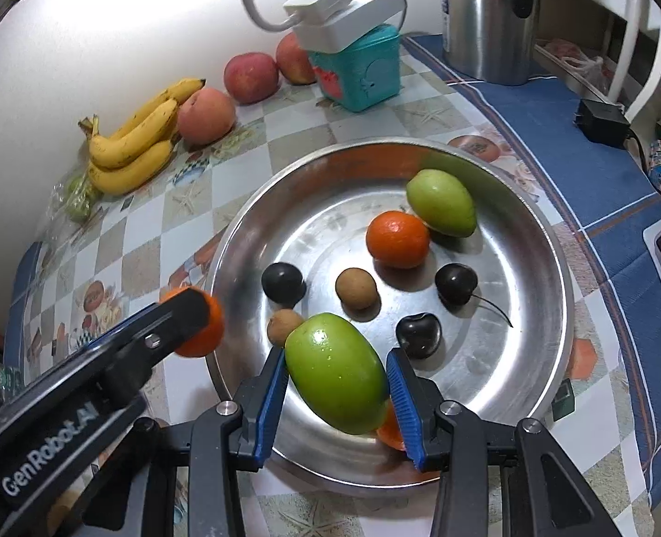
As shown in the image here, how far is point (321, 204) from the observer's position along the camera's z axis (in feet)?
0.707

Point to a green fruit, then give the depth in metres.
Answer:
(336, 372), 0.096 metres

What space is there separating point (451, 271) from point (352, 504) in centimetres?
15.9

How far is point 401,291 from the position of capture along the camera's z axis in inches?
7.12

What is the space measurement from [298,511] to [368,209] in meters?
0.222

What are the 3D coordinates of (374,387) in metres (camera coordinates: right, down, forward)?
(0.016, 0.044, 0.098)

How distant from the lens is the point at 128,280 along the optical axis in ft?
0.806

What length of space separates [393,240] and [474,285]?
0.057m

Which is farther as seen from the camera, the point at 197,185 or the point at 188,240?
the point at 197,185

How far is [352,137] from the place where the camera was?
9.78 inches

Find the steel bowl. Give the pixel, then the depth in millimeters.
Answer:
[550, 237], 137 millimeters

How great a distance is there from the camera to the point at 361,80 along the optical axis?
226mm

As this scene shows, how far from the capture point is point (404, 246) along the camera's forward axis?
0.159 m

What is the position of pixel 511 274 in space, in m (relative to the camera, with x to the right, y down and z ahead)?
(0.121, 0.003, 0.162)

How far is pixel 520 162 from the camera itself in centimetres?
19.8

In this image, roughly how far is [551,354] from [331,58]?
0.925 feet

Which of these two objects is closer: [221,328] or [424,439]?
[424,439]

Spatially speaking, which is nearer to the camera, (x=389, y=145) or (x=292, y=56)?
(x=389, y=145)

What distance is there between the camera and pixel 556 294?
129 mm
